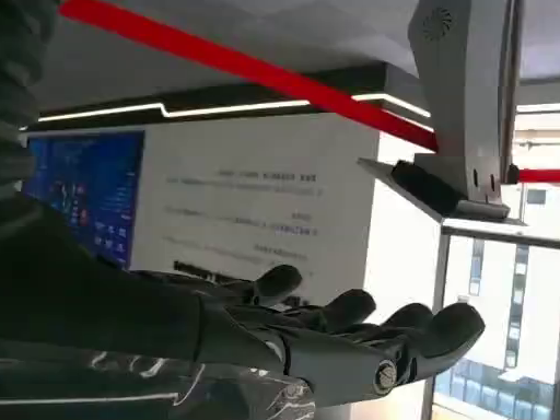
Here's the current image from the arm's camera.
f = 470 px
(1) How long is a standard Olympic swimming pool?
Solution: 50 metres
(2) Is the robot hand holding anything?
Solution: Nothing that can be seen
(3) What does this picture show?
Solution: A dark robotic hand reaches across a bright room with a blue screen, a white wall with writing, large windows, and a grey device with a red strap or band overhead.
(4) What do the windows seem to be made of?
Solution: Clear glass
(5) Checking: how far is the spot near <468, 72> from the point at <502, 266>? Tell me briefly.
Solution: Straight line: 8.9 ft.
